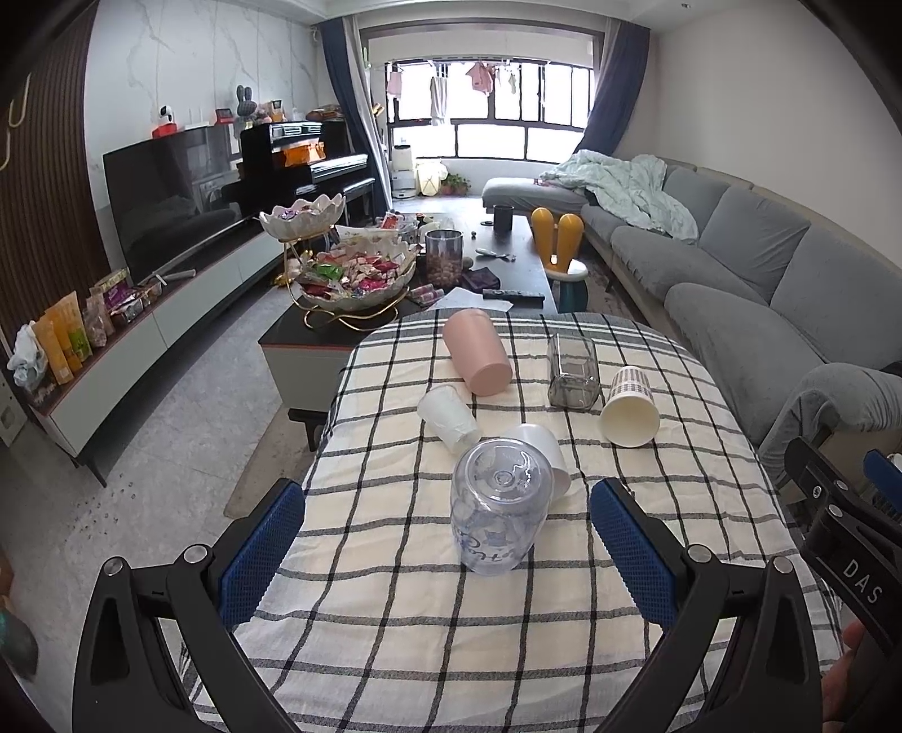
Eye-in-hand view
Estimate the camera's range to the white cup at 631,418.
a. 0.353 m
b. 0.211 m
a.

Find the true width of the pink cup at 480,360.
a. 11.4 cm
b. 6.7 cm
b.

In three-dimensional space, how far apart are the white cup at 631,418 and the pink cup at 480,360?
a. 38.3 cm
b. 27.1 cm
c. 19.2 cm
c.

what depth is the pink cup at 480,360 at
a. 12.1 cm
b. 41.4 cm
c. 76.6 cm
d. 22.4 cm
b.

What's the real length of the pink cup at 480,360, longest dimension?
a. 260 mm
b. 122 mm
b.

